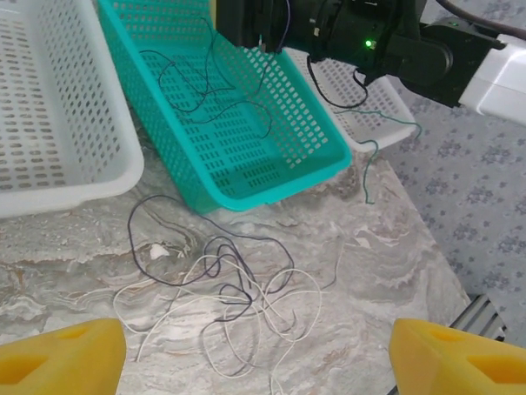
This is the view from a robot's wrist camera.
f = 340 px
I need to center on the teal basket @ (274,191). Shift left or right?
right

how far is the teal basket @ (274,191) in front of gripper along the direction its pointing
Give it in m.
0.281

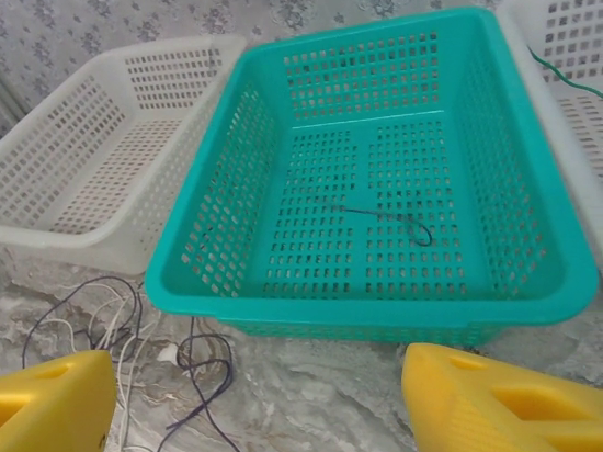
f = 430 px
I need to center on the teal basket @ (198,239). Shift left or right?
left

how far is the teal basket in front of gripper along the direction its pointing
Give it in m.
0.228

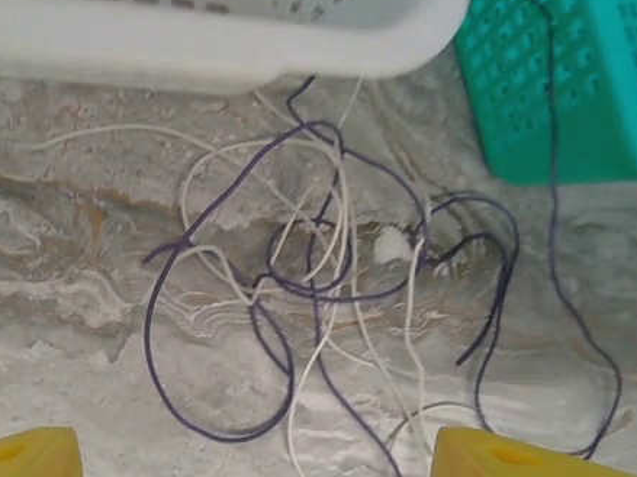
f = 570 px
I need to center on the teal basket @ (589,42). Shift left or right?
right

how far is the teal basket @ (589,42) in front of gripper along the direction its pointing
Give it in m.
0.125

